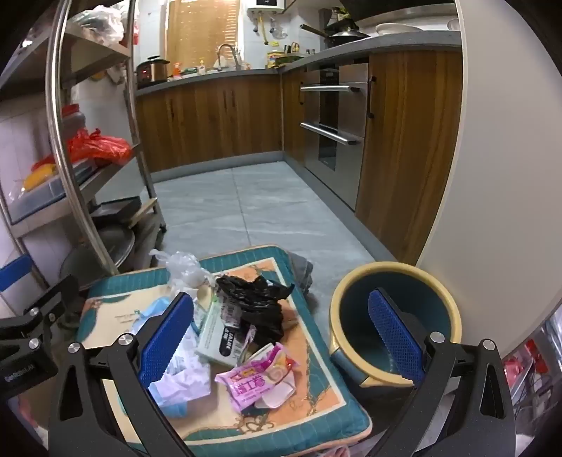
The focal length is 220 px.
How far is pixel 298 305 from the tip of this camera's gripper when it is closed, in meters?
0.272

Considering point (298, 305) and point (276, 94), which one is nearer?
point (298, 305)

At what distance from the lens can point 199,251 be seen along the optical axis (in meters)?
0.875

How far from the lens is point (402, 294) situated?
423mm

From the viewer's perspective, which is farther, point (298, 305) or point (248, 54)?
point (248, 54)

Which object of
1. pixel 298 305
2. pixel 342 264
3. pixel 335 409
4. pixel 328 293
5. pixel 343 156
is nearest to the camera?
pixel 335 409

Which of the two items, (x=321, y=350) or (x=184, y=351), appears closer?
(x=184, y=351)

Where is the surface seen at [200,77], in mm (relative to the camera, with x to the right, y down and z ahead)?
(-590, -1128, 1202)

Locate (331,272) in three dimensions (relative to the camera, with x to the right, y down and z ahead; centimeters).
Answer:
(18.1, 14.6, 76.2)

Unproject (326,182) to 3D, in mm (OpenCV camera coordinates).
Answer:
(234, -257, 1087)

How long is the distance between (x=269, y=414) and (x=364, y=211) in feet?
2.473

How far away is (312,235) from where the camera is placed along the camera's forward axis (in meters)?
0.949

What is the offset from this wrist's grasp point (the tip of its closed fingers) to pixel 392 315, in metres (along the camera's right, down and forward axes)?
(0.046, -0.001, -0.049)

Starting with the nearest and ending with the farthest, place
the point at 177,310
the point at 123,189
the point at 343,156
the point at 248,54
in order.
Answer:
the point at 177,310 < the point at 343,156 < the point at 123,189 < the point at 248,54

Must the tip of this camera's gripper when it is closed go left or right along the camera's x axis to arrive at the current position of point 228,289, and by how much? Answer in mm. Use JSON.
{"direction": "left", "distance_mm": 77}

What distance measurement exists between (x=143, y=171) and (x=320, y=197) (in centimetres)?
94.3

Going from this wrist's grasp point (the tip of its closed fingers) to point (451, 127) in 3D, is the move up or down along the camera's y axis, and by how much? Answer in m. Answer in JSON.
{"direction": "up", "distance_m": 0.279}

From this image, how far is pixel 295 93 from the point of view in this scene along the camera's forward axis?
3.916 feet

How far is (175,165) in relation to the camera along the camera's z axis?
154.8 cm

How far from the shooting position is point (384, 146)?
603 mm

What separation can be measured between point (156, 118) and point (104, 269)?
54.80 inches

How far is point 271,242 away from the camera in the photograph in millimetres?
915

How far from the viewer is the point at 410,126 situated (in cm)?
46.8

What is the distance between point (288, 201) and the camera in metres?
1.202

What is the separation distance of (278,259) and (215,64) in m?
2.057

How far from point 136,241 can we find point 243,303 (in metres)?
0.714

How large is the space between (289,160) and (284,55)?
1.036 meters
